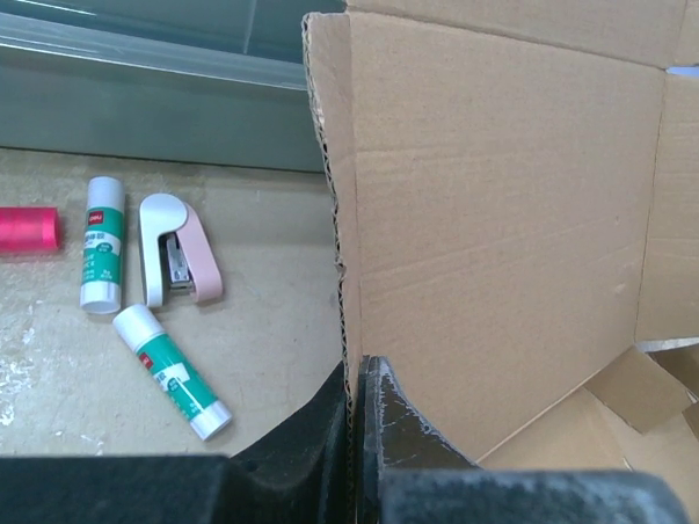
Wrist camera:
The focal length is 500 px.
<question>Give me the width of the pink stapler, please. Measure in cm. Roughly is fine.</question>
<answer>4</answer>
<question>Whats the length of the pink stapler
Measure in cm. Roughly is fine.</question>
<answer>6</answer>
<question>Is the pink cap at (17, 226) farther from the camera than the paper box, or is it the other way around?</question>
<answer>pink cap</answer>
<question>From the camera, how far is the pink stapler? Measure in cm. Roughly is fine.</question>
<answer>29</answer>
